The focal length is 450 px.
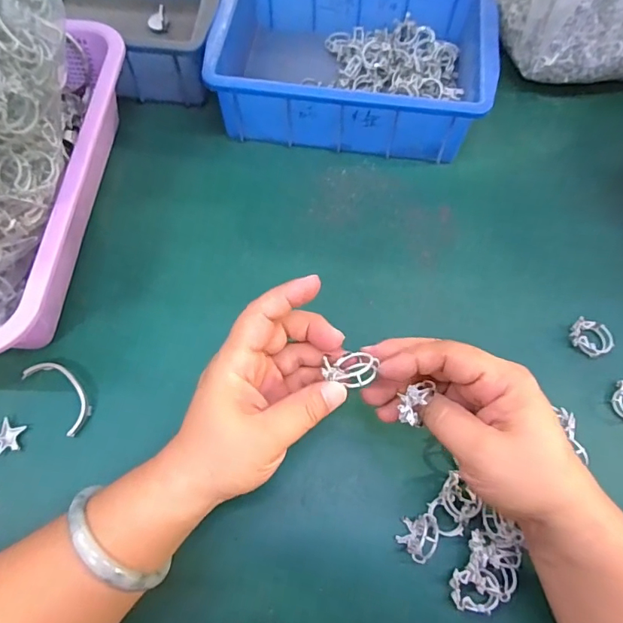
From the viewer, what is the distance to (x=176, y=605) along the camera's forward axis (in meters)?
0.286

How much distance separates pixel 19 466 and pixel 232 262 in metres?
0.216

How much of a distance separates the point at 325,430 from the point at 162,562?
136mm

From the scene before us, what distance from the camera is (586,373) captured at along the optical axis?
348 mm

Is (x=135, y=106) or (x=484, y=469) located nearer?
(x=484, y=469)

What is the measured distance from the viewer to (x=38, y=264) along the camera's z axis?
0.951ft

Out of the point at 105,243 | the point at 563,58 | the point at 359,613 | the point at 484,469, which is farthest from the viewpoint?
the point at 563,58

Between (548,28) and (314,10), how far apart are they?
0.227 meters

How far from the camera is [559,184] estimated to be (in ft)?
1.373

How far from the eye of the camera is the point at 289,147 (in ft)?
1.433

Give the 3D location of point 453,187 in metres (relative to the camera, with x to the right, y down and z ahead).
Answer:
(0.129, -0.113, 0.416)

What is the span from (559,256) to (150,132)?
39.4 cm

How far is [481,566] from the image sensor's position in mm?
280

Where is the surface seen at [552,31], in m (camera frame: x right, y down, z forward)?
(0.220, -0.255, 0.417)

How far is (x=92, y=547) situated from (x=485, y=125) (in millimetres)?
468

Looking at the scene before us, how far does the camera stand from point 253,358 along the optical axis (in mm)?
249

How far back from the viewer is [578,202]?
0.411 metres

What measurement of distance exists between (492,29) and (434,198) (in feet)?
0.508

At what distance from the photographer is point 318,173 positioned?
423mm

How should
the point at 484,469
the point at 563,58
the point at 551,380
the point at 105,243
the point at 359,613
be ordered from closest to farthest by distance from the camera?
the point at 484,469
the point at 359,613
the point at 551,380
the point at 105,243
the point at 563,58

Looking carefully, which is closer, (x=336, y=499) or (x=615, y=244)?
(x=336, y=499)

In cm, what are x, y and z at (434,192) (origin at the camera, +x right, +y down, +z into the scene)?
(11.1, -10.8, 41.3)

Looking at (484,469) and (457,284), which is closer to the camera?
(484,469)
